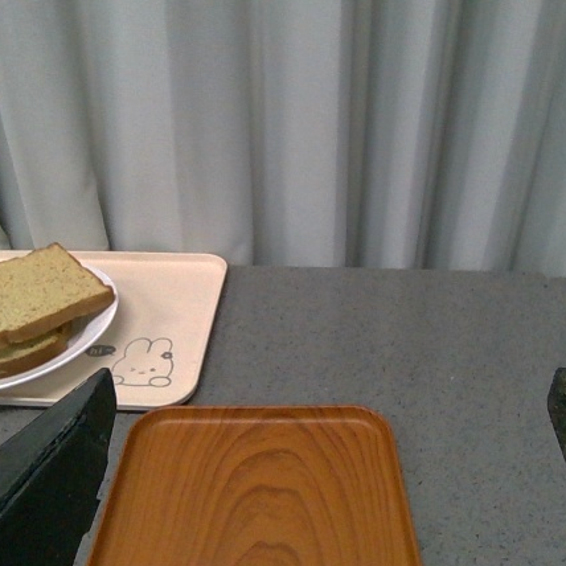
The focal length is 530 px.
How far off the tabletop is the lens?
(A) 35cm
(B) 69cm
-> A
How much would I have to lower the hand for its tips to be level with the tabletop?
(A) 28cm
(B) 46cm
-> A
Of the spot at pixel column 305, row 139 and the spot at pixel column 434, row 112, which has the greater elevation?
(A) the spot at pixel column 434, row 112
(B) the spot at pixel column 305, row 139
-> A
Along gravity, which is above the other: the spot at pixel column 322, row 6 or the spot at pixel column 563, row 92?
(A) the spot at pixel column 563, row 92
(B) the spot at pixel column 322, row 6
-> B
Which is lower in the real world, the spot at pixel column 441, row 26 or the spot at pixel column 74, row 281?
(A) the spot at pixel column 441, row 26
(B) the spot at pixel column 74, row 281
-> B
